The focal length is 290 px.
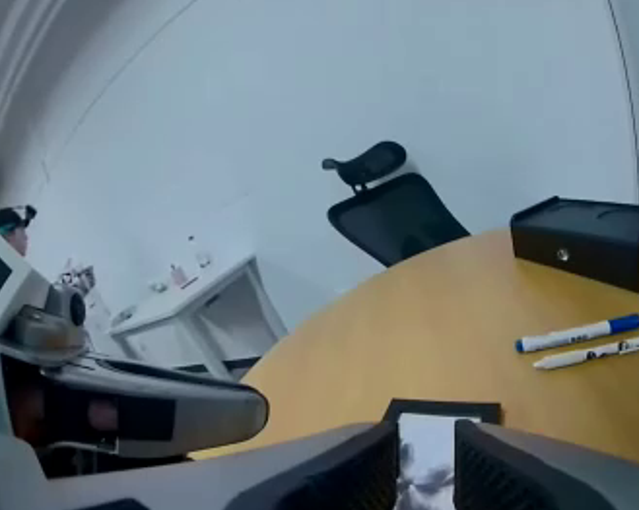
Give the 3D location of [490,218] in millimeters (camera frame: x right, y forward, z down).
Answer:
(784, 1212, -187)

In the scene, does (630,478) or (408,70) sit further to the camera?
(408,70)

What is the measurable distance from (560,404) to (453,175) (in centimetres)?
123.1

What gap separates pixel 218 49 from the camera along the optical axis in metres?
1.524

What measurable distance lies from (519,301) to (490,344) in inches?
4.09

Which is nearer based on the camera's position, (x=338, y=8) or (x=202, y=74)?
(x=338, y=8)

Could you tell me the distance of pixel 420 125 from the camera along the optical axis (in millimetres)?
1228

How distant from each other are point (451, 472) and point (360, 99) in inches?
57.03

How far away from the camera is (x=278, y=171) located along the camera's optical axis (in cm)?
161.6

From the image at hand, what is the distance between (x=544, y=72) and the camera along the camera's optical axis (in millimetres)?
876

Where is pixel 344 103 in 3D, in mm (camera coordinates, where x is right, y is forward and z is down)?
(87, 1349, -721)

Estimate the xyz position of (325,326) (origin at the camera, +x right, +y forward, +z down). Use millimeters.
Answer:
(8, 577, 140)

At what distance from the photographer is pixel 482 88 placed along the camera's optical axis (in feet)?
3.421

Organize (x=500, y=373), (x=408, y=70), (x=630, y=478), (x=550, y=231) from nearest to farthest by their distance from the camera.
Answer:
(x=630, y=478) < (x=500, y=373) < (x=550, y=231) < (x=408, y=70)

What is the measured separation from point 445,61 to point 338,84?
505mm

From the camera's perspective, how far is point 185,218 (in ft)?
6.599

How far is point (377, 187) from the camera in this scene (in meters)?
1.250

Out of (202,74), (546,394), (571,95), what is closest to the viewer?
(546,394)

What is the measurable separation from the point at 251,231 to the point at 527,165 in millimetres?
1529

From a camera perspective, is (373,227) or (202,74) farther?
(202,74)

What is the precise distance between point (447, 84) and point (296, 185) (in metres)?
0.900

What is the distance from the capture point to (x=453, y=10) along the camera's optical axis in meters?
0.988

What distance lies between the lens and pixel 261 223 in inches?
70.12
